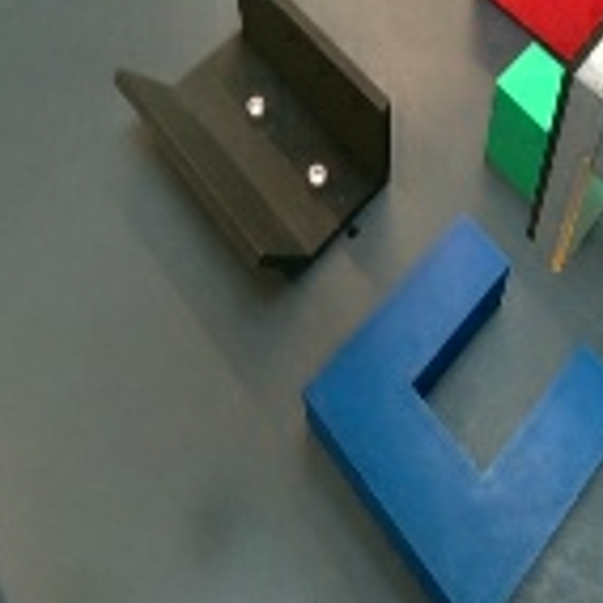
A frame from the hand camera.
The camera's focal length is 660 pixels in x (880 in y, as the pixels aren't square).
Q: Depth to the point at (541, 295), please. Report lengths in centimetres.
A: 31.9 centimetres
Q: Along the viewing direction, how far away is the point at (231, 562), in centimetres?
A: 29.2 centimetres
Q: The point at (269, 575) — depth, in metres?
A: 0.288 metres
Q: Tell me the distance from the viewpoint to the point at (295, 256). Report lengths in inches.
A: 12.7 inches
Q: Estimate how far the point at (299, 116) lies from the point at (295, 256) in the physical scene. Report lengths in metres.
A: 0.074 metres
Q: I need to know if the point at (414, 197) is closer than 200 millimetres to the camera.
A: no
